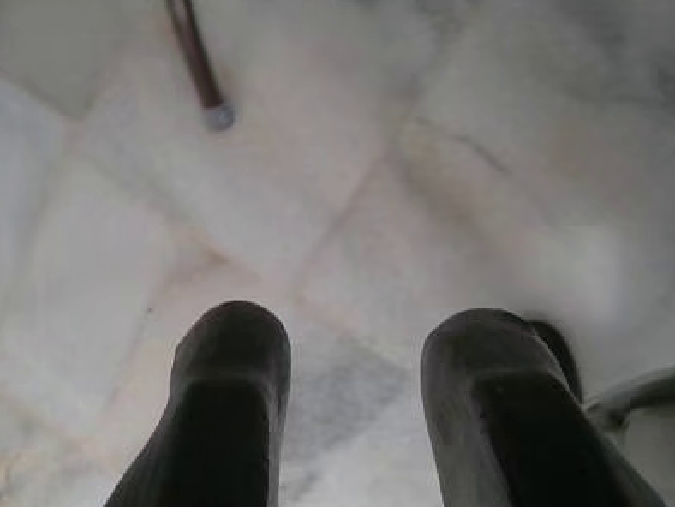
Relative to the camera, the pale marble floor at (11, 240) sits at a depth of 60.8 centimeters.
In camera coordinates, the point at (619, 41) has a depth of 54.5 centimeters.
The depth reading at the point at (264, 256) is 57.6 centimeters.
